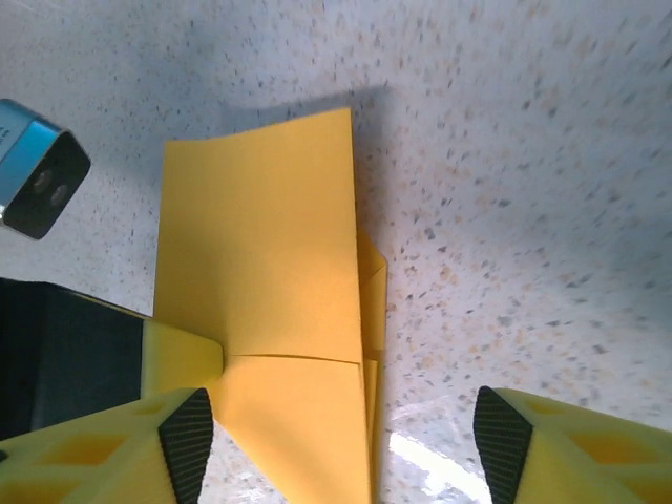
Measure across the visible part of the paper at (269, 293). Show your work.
Actual size ≈ 14.9 cm
Edges: (264, 473), (275, 125)
Size in the image = √((275 − 264)² + (473 − 125)²) = 348 px
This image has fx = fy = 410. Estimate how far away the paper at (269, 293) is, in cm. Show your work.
Depth = focal length × actual size / size in the image = 410 × 14.9 / 348 = 17.6 cm
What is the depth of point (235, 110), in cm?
22.1
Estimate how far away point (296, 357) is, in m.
0.17
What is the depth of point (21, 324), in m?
0.14
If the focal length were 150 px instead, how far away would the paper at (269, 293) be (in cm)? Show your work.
Depth = focal length × actual size / size in the image = 150 × 14.9 / 348 = 6.4 cm
